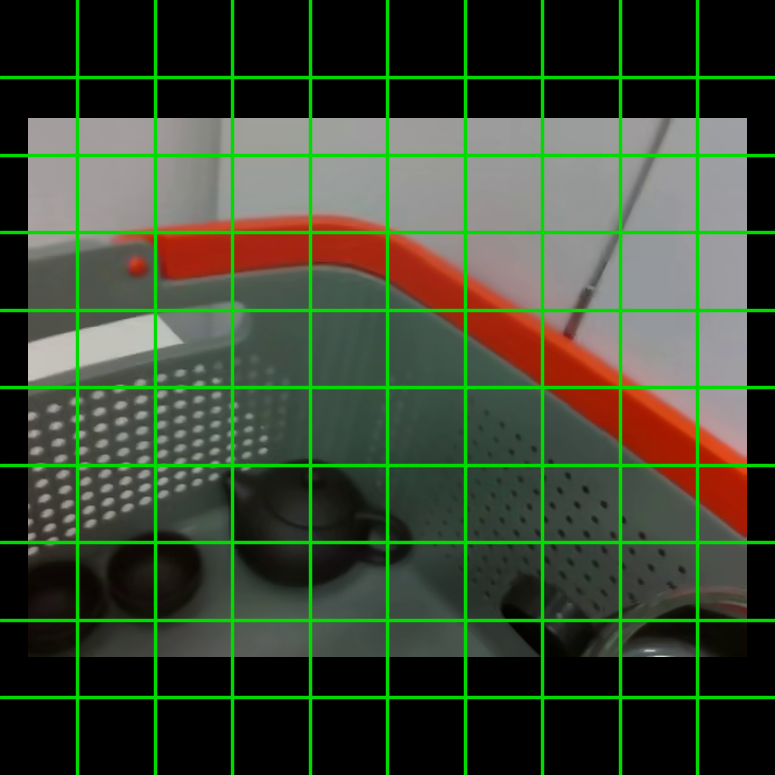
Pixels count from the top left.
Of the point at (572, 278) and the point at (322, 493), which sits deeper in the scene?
The point at (322, 493).
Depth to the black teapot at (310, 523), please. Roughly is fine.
Approx. 37 cm.
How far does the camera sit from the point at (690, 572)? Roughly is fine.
Approx. 28 cm.
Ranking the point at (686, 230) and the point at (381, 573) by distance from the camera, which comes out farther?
The point at (381, 573).
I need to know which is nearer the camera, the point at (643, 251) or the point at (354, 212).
The point at (643, 251).
